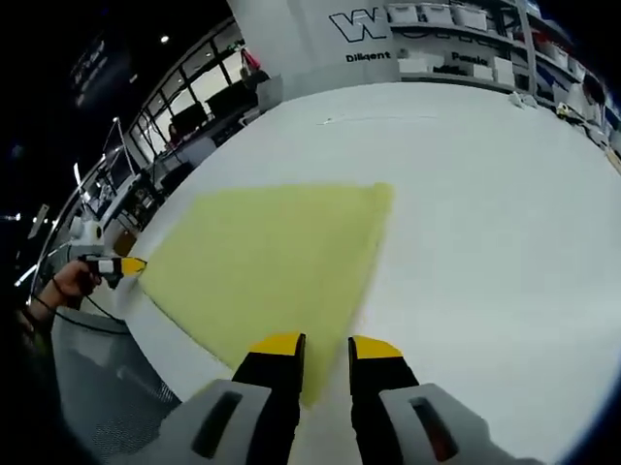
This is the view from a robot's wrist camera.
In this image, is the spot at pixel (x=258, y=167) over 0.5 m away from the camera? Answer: No.
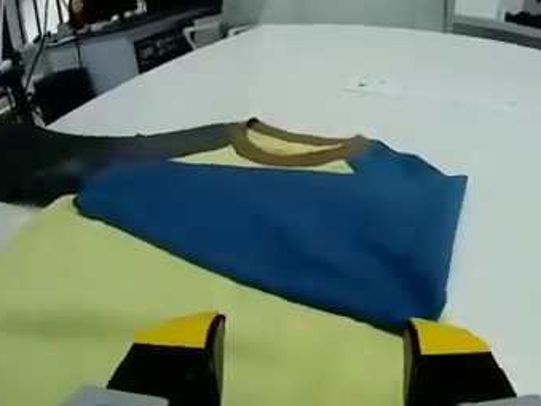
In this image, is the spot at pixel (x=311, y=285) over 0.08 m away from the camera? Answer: Yes.
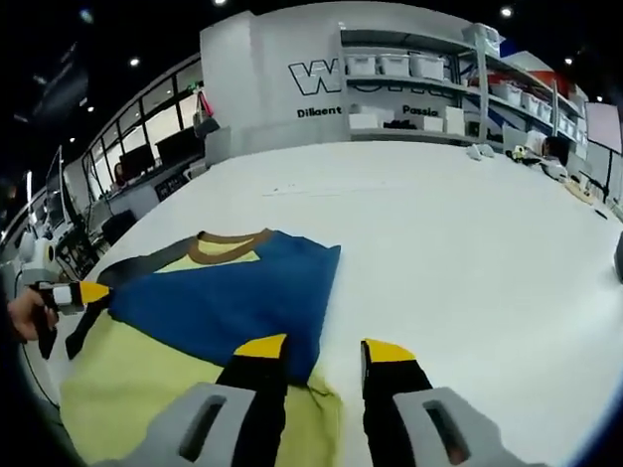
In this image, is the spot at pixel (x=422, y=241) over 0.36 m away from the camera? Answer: No.
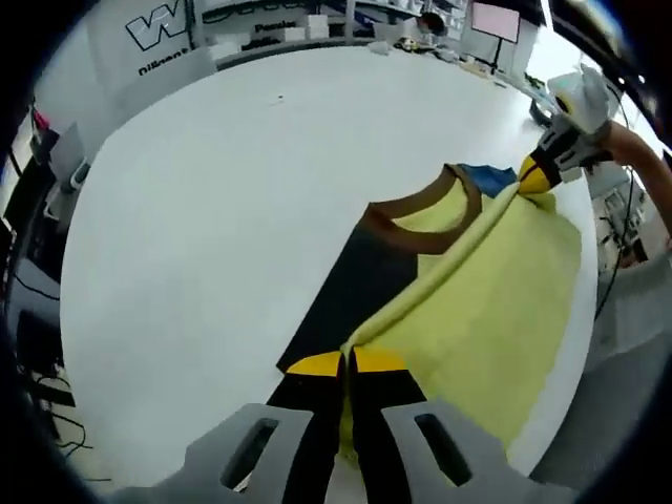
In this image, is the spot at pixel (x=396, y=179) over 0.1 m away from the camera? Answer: Yes.
